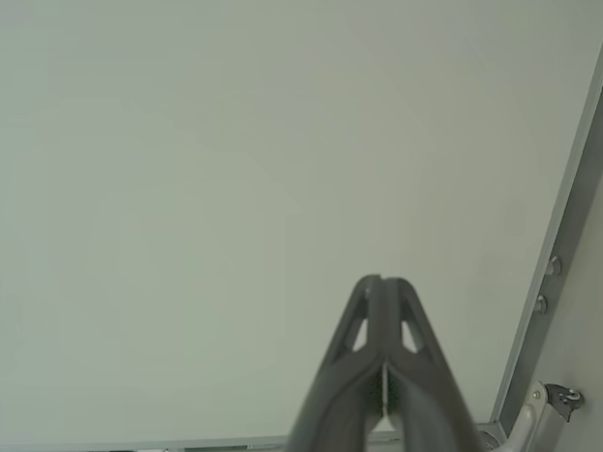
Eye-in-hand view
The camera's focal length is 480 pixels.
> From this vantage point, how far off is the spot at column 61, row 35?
25.2 inches.
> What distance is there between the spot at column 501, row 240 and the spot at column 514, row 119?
8.0 inches.
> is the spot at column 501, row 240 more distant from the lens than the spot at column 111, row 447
No.
